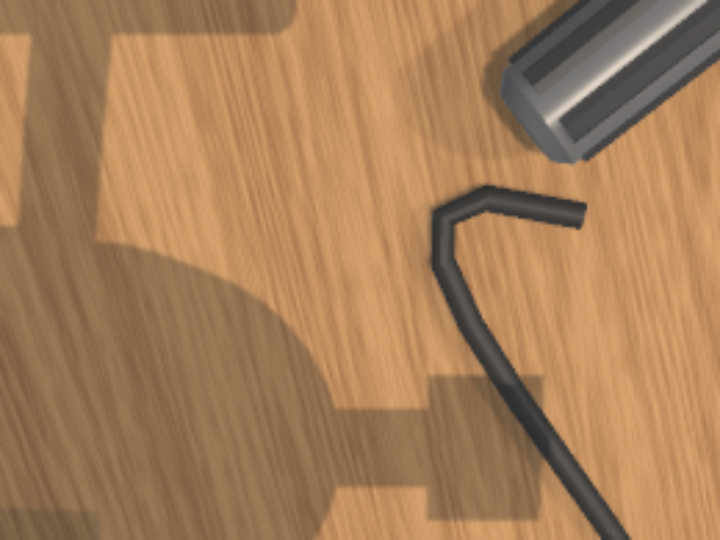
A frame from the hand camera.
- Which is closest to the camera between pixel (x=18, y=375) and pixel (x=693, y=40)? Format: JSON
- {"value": "pixel (x=693, y=40)"}
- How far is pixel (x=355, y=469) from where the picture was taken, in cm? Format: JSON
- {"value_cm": 24.0}
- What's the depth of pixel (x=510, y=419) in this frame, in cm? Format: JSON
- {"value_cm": 23.6}
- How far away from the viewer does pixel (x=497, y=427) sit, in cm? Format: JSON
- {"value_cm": 23.7}
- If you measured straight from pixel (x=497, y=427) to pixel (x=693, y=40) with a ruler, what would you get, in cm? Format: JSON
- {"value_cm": 8.9}
